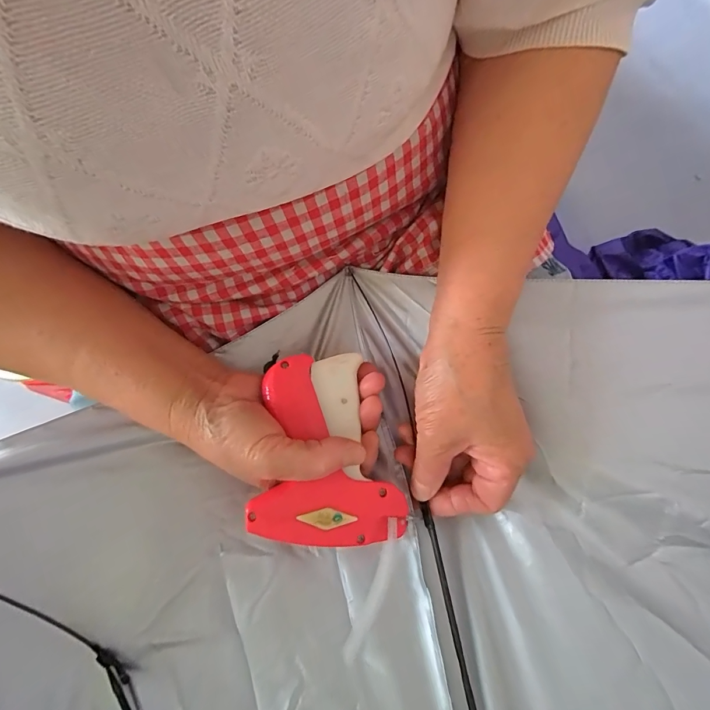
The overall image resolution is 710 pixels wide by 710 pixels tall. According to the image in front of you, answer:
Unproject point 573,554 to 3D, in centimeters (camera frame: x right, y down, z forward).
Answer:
(13.8, 12.6, 22.5)

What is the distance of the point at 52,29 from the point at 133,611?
0.938ft

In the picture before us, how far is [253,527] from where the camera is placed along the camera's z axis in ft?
0.703

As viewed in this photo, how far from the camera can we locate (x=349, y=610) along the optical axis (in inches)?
8.91

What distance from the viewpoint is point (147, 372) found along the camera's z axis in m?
0.221

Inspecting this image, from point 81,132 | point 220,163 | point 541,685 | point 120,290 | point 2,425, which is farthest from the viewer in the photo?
point 2,425

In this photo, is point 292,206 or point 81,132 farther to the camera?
point 292,206

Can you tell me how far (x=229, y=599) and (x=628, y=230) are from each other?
1.171 metres

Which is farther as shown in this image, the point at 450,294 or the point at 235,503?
the point at 235,503

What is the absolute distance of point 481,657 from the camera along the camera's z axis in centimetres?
21.1

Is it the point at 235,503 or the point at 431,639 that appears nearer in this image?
the point at 431,639

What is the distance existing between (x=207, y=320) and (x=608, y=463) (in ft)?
0.947

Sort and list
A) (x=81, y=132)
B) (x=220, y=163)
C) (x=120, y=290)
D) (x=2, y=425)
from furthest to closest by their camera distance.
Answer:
(x=2, y=425)
(x=120, y=290)
(x=220, y=163)
(x=81, y=132)

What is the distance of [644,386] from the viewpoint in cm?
22.3

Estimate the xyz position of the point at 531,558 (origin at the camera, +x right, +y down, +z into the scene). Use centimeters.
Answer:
(11.3, 13.1, 22.8)

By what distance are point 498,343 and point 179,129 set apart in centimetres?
18.1

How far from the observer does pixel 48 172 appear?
12.9 cm

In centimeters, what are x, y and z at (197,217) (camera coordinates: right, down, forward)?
(-7.7, -6.8, 17.5)

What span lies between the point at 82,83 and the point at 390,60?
11.3 centimetres

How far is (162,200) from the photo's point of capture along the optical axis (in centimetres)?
15.6

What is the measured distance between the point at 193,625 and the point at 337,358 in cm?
19.4

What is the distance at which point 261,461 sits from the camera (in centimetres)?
20.7

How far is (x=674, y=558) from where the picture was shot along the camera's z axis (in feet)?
0.697
